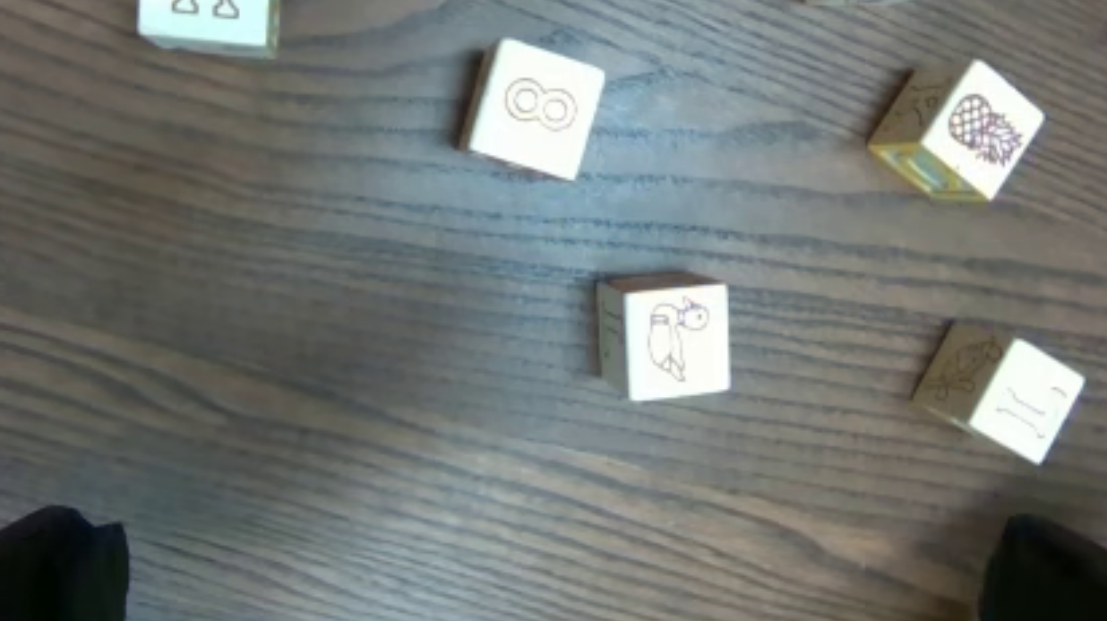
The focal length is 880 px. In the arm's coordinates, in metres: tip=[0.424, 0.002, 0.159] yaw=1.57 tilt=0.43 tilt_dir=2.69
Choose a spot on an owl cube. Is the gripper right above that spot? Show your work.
Owl cube: at (960, 127)
Where the gripper would land: (411, 326)
Error right in the picture ~ 0.155 m
Error up in the picture ~ 0.058 m
Picture right, in the arm's axes = (cos(yaw), sin(yaw)) = (cos(1.57), sin(1.57)) = (0.001, 1.000)
Picture up, in the arm's axes = (-sin(yaw), cos(yaw)) = (-1.000, 0.001)
Move = error right * picture right + error up * picture up = 0.155 * (0.001, 1.000) + 0.058 * (-1.000, 0.001) = (-0.058, 0.155) m
Target = tip + move = (0.424, 0.002) + (-0.058, 0.155) = (0.366, 0.157) m
Distance to move = sqrt((-0.058)**2 + 0.155**2) = 0.165 m
Lined up (within 0.02 m)? 0.165 >= 0.02, so no
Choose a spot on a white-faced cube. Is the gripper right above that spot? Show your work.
White-faced cube: at (995, 385)
Where the gripper would land: (411, 326)
Error right in the picture ~ 0.171 m
Error up in the picture ~ -0.018 m
Picture right, in the arm's axes = (cos(yaw), sin(yaw)) = (cos(1.57), sin(1.57)) = (0.001, 1.000)
Picture up, in the arm's axes = (-sin(yaw), cos(yaw)) = (-1.000, 0.001)
Move = error right * picture right + error up * picture up = 0.171 * (0.001, 1.000) + (-0.018) * (-1.000, 0.001) = (0.018, 0.171) m
Target = tip + move = (0.424, 0.002) + (0.018, 0.171) = (0.442, 0.173) m
Distance to move = sqrt(0.018**2 + 0.171**2) = 0.172 m
Lined up (within 0.02 m)? 0.172 >= 0.02, so no
